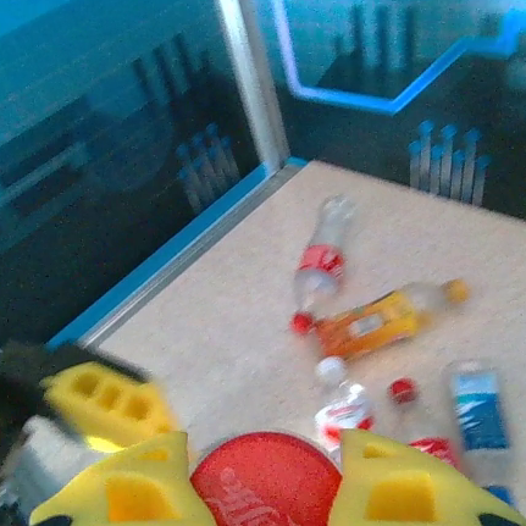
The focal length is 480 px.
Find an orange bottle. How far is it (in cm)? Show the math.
Position in the image: (393, 319)
Edges: (321, 346), (467, 287)
Apparent size = √((467 − 321)² + (346 − 287)²) = 157 px
Real size ≈ 20.3 cm
Depth = focal length × real size / apparent size = 480 × 20.3 / 157 = 62.1 cm
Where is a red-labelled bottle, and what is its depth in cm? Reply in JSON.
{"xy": [420, 430], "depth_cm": 48.8}
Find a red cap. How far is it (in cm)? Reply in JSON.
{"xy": [404, 387], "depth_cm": 53.6}
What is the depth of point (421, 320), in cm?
59.8
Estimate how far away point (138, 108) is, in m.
0.77
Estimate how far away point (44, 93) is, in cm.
65.7
